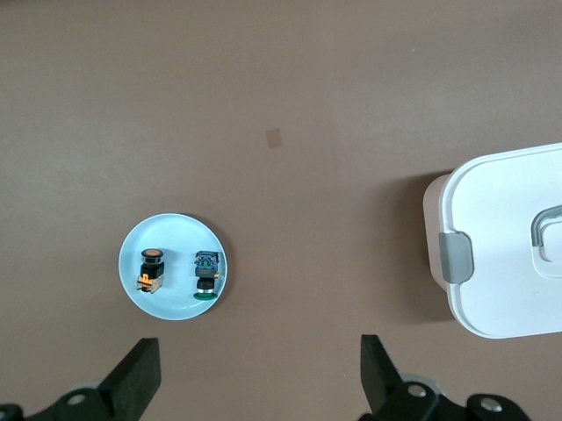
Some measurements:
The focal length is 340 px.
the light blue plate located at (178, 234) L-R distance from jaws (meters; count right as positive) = -0.169
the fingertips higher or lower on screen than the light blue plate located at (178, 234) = lower
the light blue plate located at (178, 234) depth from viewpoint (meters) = 0.578
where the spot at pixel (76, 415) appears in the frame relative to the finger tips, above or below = below
